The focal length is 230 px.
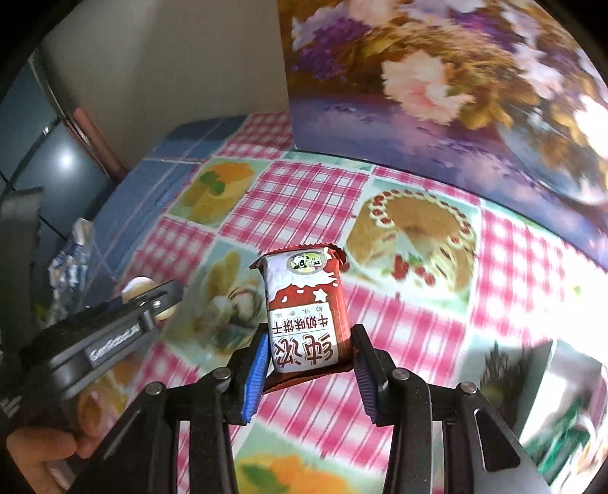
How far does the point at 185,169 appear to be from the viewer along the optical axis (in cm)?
32.4

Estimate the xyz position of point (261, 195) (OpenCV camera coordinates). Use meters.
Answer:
(-0.051, -0.080, 0.246)

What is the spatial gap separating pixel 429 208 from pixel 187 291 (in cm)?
24.6

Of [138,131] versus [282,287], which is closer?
[282,287]

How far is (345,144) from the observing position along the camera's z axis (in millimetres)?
235

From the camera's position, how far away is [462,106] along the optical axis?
0.450ft

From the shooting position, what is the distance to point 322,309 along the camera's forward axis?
0.105m

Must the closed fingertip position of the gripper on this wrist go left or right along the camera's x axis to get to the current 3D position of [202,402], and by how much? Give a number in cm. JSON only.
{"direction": "left", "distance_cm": 3.2}

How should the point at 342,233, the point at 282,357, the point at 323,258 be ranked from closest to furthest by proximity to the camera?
1. the point at 282,357
2. the point at 323,258
3. the point at 342,233

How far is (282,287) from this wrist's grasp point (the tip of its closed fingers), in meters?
0.035

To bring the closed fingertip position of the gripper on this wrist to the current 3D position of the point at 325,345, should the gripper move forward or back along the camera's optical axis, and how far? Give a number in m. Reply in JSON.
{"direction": "back", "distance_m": 0.031}

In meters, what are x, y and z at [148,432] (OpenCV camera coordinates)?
(-0.043, 0.045, 0.040)

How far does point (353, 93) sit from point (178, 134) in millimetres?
459

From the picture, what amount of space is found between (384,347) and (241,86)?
1.530 ft

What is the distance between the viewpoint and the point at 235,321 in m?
0.183

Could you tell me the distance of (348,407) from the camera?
0.447 feet

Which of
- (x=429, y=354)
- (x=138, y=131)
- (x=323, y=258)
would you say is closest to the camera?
(x=323, y=258)

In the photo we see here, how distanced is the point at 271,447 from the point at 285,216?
20.1 centimetres

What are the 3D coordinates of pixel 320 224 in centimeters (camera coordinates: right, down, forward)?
(1.1, -4.0, 21.0)

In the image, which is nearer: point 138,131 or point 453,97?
point 453,97

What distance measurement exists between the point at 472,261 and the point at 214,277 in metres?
0.232

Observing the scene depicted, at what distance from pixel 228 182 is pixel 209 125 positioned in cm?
25.9

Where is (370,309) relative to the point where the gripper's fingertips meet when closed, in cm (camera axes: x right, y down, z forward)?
(4.5, -0.6, 3.6)

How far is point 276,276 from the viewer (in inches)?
4.53

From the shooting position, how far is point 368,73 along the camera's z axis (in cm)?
16.1

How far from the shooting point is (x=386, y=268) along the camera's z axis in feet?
0.580

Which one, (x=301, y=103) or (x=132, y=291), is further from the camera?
(x=301, y=103)
